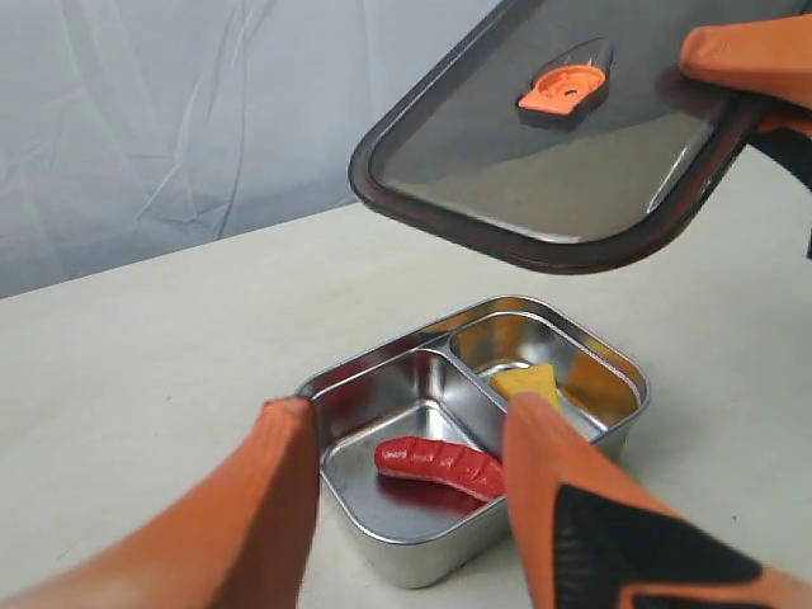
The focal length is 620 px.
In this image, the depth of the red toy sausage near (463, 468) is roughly 0.41 m.
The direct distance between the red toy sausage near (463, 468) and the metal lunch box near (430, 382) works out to 0.09 m.
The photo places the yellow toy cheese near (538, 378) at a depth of 0.46 m.
